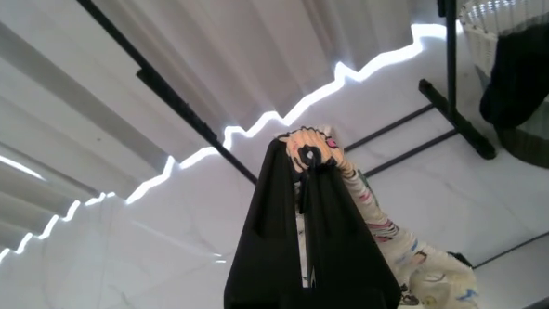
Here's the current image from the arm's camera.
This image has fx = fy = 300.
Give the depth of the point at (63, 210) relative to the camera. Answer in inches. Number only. 65.4
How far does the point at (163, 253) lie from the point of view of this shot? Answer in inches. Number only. 52.6
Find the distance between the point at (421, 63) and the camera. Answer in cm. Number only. 130.3
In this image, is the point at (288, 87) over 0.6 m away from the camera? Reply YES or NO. YES
